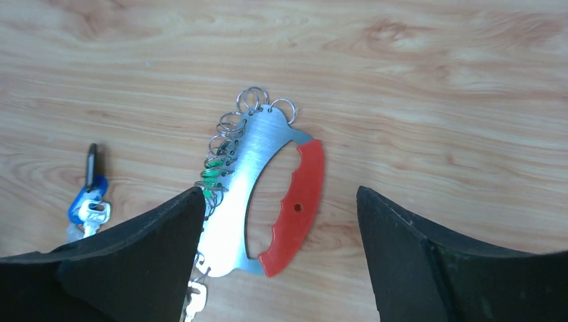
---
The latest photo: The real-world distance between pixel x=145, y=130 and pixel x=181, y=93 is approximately 0.05 m.
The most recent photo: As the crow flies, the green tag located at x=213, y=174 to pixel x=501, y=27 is 0.28 m.
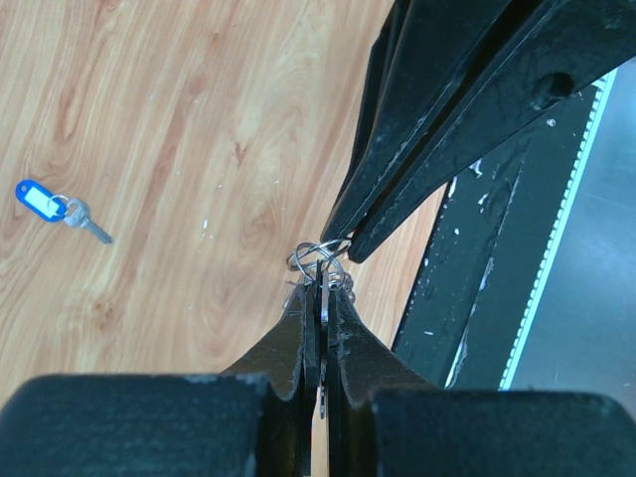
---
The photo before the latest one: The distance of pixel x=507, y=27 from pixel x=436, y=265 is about 0.27 m.
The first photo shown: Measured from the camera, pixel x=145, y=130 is 0.28 m away.
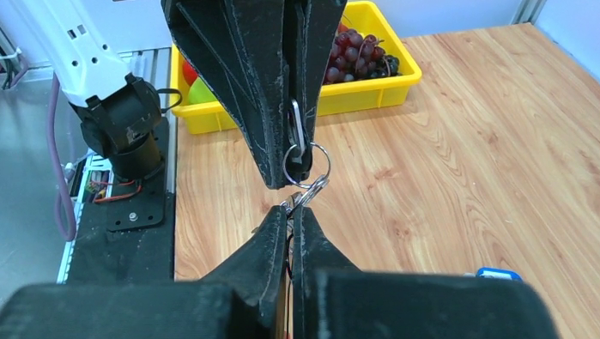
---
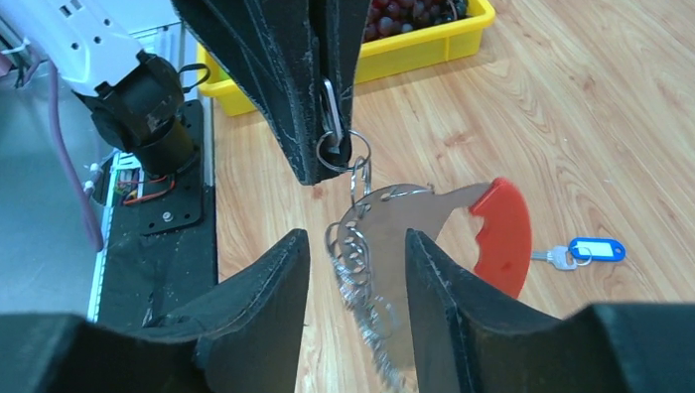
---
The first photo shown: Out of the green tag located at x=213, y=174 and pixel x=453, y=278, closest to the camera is pixel x=453, y=278.
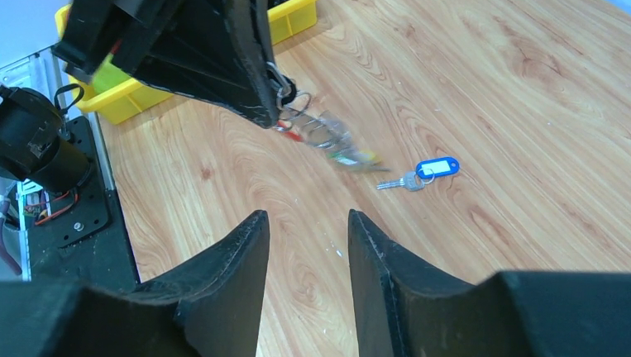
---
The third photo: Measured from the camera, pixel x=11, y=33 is 0.63 m away.
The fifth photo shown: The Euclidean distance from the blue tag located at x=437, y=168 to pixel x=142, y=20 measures 0.35 m.
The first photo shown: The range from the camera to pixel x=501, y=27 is 0.24 m.
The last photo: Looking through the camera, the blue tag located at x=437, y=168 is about 0.41 m away.
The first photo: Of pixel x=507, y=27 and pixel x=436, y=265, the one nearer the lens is pixel x=436, y=265.
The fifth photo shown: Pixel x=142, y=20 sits 0.12 m from the camera.
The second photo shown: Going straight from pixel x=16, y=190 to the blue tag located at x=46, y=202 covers 0.03 m.
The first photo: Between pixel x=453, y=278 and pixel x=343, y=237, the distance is 0.17 m.
